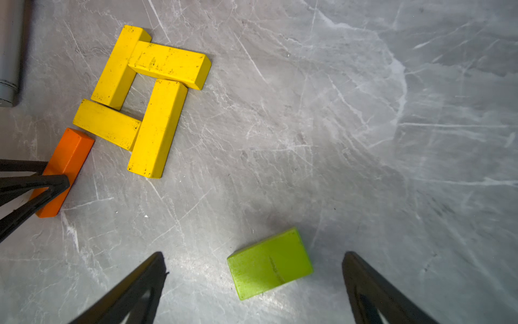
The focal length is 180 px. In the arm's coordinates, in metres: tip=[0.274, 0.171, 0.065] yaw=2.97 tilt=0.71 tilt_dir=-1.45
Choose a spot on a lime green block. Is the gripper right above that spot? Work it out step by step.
Lime green block: pixel (272, 262)
Where the gripper would land: (268, 244)
Error right in the image ≈ 0.003 m
Error up in the image ≈ -0.012 m
Image right, in the arm's axes = (cos(yaw), sin(yaw)) = (cos(2.97), sin(2.97)) = (-0.985, 0.171)
Image up, in the arm's axes = (-sin(yaw), cos(yaw)) = (-0.171, -0.985)
Move = error right × image right + error up × image up = 0.003 × (-0.985, 0.171) + (-0.012) × (-0.171, -0.985) = (-0.001, 0.012) m
Target = tip + move = (0.274, 0.171) + (-0.001, 0.012) = (0.273, 0.183) m
Length of the move = √((-0.001)² + 0.012²) = 0.012 m
Lined up (within 0.02 m)? 0.012 < 0.02, so yes
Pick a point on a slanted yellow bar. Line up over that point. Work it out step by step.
Slanted yellow bar: pixel (155, 135)
Where the gripper would land: (268, 244)
Error right in the image ≈ -0.107 m
Error up in the image ≈ 0.085 m
Image right, in the arm's axes = (cos(yaw), sin(yaw)) = (cos(2.97), sin(2.97)) = (-0.985, 0.171)
Image up, in the arm's axes = (-sin(yaw), cos(yaw)) = (-0.171, -0.985)
Move = error right × image right + error up × image up = -0.107 × (-0.985, 0.171) + 0.085 × (-0.171, -0.985) = (0.091, -0.102) m
Target = tip + move = (0.274, 0.171) + (0.091, -0.102) = (0.365, 0.069) m
Length of the move = √(0.091² + (-0.102)²) = 0.137 m
Lined up to begin with (within 0.02 m)? 0.137 ≥ 0.02, so no
